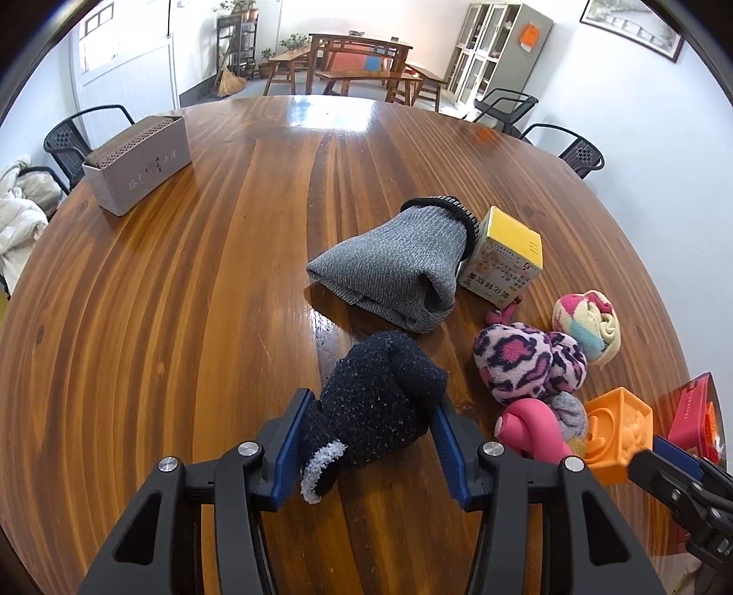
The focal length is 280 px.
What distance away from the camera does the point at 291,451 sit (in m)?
0.079

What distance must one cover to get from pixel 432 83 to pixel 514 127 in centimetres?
105.1

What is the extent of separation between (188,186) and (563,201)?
493 mm

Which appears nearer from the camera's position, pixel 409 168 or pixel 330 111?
pixel 409 168

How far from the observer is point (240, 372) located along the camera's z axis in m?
0.140

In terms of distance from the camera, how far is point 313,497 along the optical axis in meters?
0.087

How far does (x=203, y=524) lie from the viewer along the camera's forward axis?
95 mm

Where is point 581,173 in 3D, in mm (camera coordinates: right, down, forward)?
(1327, -923, 1212)

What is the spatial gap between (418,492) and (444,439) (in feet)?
0.227

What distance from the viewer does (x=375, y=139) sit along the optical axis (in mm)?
284

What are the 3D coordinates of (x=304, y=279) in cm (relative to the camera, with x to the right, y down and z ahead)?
(-4.3, -2.6, 17.6)

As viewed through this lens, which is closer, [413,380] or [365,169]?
[413,380]

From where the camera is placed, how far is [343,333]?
0.163 m

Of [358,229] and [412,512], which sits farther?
[358,229]

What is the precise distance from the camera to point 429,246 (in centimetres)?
14.8

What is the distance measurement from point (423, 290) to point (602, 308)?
155mm

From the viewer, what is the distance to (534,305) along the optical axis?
0.671 ft
